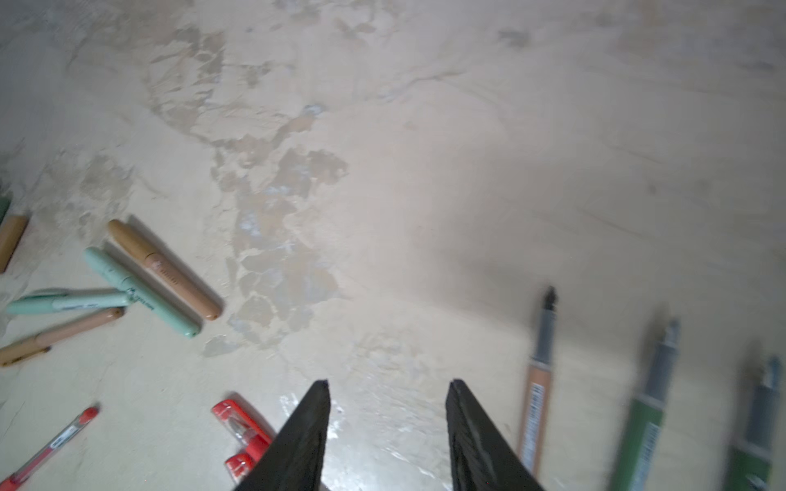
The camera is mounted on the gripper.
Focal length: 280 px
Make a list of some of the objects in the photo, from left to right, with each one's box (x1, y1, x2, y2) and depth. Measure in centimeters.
green marker: [84, 247, 200, 337], 22.8 cm
brown pen: [108, 220, 221, 320], 22.9 cm
orange marker: [518, 287, 557, 477], 15.3 cm
green marker: [609, 319, 680, 491], 13.7 cm

